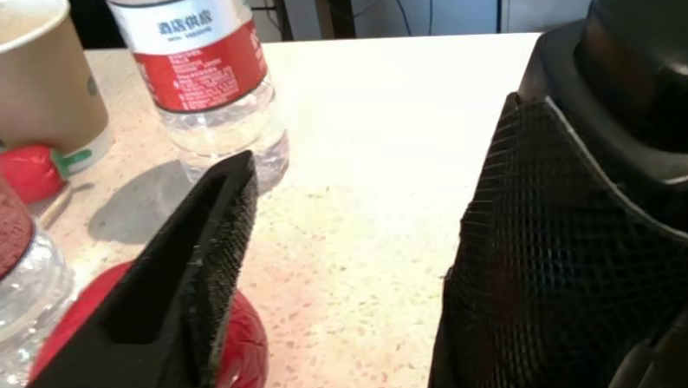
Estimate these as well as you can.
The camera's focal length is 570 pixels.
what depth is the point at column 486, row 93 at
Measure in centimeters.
37.0 cm
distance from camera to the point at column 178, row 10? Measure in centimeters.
25.7 cm
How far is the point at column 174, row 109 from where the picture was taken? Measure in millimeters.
290 mm
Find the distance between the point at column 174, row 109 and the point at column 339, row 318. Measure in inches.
5.3 in
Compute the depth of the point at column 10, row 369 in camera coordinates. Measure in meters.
0.248 m
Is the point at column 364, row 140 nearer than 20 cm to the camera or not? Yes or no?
No
